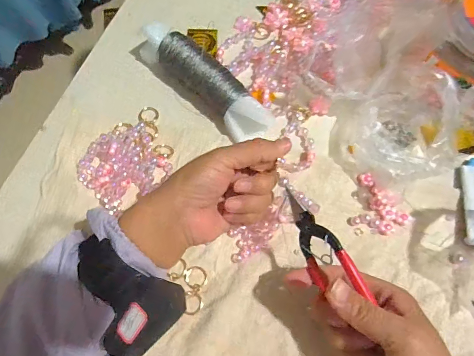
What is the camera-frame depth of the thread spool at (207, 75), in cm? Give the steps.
Edge pixels: (145, 26), (264, 137)
Real size across the line of sight ≈ 18.4 cm
Size in the image = √((264 − 145)² + (137 − 26)²) = 163 px
Focal length ≈ 340 px
Distance from the camera = focal length × real size / size in the image = 340 × 18.4 / 163 = 38.4 cm
